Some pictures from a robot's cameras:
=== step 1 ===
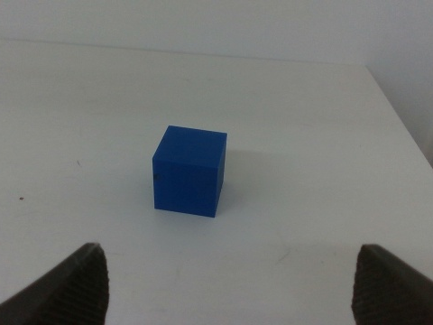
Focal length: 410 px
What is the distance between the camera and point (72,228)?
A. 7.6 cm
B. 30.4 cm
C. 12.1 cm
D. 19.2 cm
B
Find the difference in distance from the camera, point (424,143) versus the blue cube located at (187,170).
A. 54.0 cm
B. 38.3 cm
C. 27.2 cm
B
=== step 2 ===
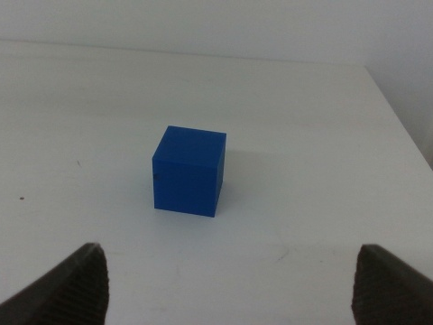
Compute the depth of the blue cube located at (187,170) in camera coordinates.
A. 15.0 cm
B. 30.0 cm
B
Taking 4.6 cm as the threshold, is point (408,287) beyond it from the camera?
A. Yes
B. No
A
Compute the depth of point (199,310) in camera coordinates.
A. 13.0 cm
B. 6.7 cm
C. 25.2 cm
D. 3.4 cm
C
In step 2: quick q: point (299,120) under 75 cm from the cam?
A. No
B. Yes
B
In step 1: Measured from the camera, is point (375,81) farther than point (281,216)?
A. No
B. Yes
B
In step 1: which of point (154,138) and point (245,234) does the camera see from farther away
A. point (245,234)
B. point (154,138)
B
